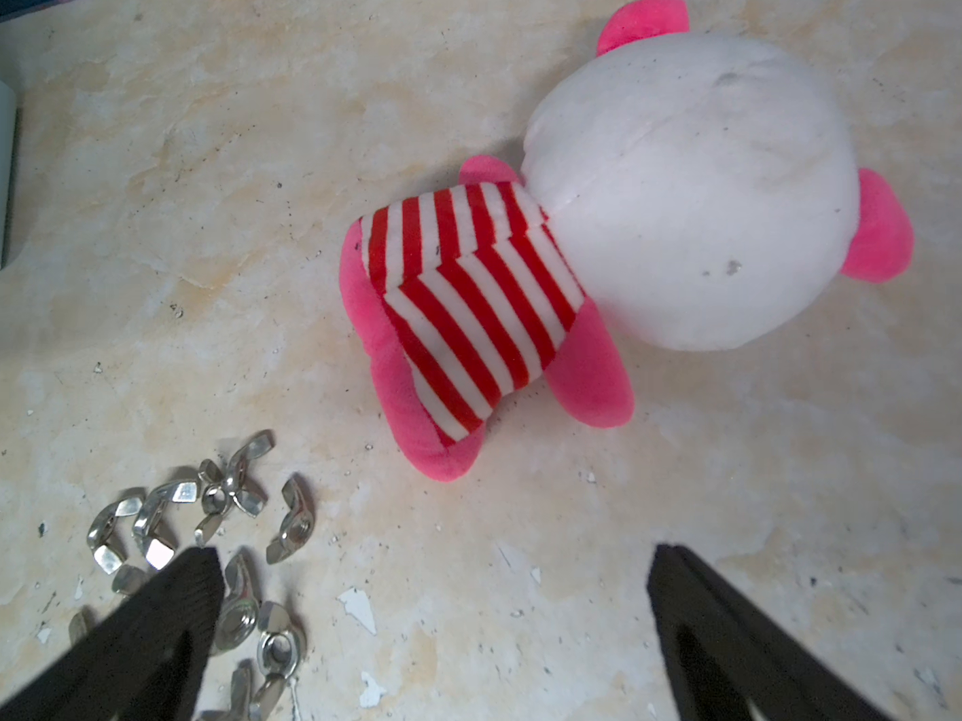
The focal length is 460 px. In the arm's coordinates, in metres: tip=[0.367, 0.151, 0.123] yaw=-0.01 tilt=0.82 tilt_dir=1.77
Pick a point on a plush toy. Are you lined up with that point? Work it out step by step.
Plush toy: pixel (689, 207)
Spot straight below the gripper: (472, 527)
Error right in the picture: about 0.076 m
Error up in the picture: about 0.091 m
Picture right, in the arm's axes = (cos(yaw), sin(yaw)) = (cos(-0.01), sin(-0.01)) = (1.000, -0.010)
Picture up, in the arm's axes = (-sin(yaw), cos(yaw)) = (0.010, 1.000)
Move = error right * picture right + error up * picture up = 0.076 * (1.000, -0.010) + 0.091 * (0.010, 1.000) = (0.077, 0.090) m
Goal = tip + move = (0.367, 0.151) + (0.077, 0.090) = (0.444, 0.241) m
Distance to move = sqrt(0.077^2 + 0.090^2) = 0.118 m
Lined up (within 0.02 m)? 0.118 >= 0.02, so no
